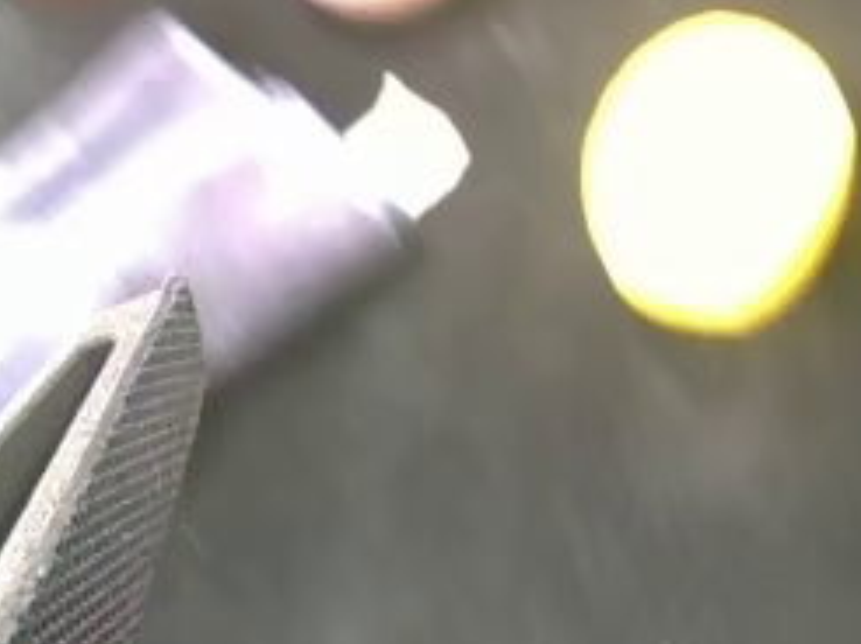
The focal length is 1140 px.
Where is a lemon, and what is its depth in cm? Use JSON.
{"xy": [719, 176], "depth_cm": 28.0}
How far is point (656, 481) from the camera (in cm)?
29.6
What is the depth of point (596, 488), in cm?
29.7
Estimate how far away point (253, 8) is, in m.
0.371
